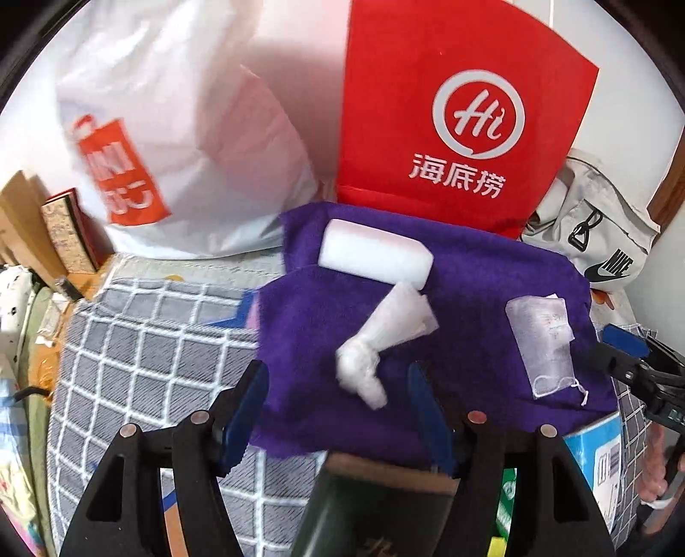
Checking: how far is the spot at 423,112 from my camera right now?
16.3 cm
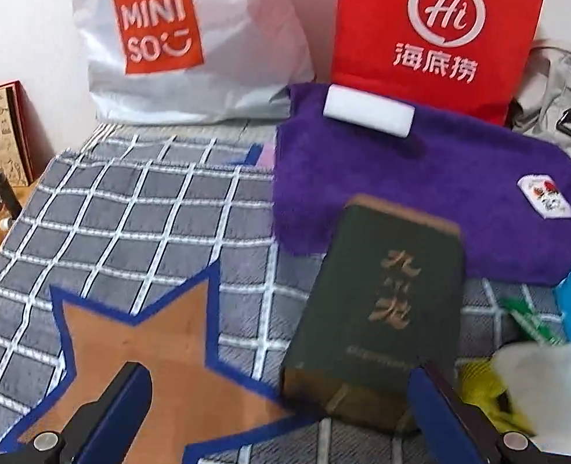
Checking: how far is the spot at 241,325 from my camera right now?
21.7 cm
